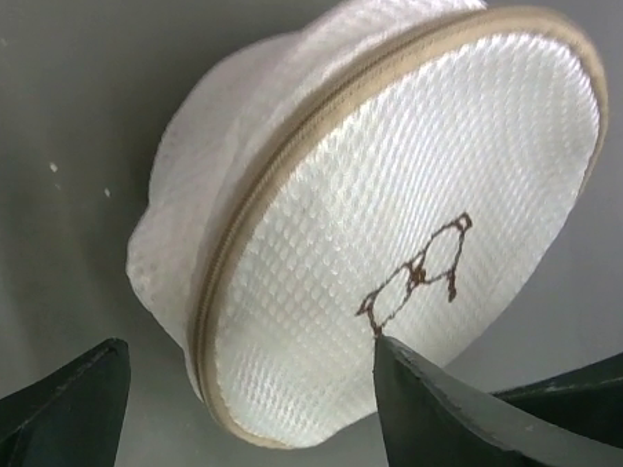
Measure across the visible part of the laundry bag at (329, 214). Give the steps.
Real size ≈ 14.4 cm
Endpoints: (162, 324), (591, 44)
Apparent size = √((591 − 162)² + (324 − 44)²) = 512 px
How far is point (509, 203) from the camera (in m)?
0.19
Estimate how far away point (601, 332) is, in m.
0.39
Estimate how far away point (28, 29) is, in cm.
18.8
